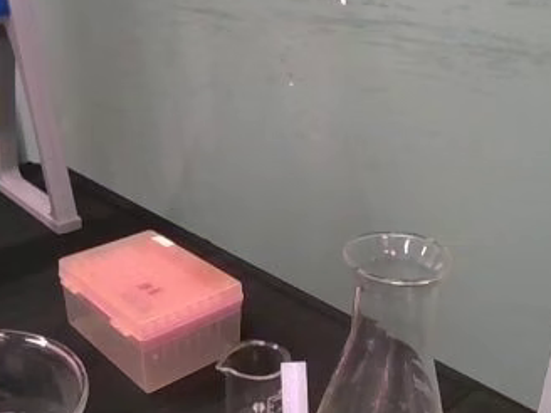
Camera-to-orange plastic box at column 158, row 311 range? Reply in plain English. Maybe 42.3 cm.
